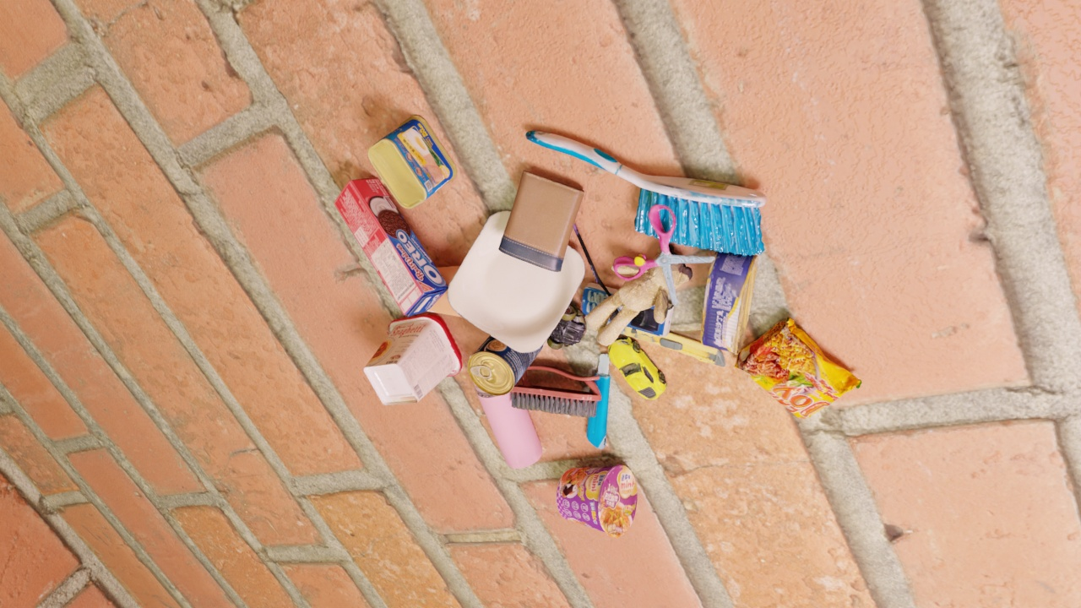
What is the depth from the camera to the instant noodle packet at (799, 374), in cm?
100.2
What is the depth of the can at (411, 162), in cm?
104.2
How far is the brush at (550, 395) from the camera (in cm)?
117.0
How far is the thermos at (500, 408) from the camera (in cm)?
124.7
